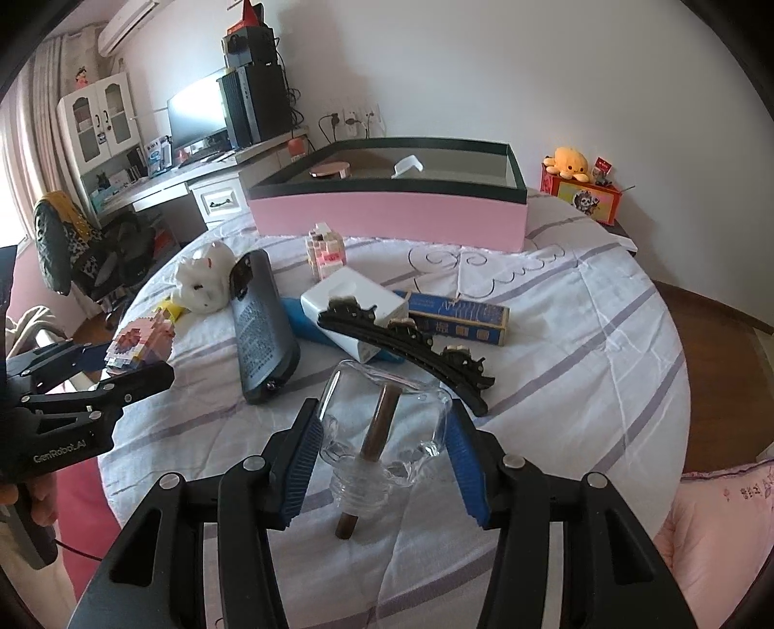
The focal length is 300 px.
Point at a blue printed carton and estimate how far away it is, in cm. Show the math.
Position in the image: (457, 320)
Edges: (449, 335), (456, 298)
Size in the image = √((456 - 449)² + (335 - 298)²) = 38 px
Real size ≈ 2.3 cm
Depth = focal length × real size / size in the image = 300 × 2.3 / 38 = 18.2 cm
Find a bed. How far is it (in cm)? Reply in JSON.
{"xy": [557, 339], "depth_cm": 16.2}
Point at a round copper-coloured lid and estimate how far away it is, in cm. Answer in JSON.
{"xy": [330, 171], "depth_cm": 28.1}
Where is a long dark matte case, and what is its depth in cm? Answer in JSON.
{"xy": [264, 334], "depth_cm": 16.0}
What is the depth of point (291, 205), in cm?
27.2
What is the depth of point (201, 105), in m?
0.99
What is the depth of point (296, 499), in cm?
7.3
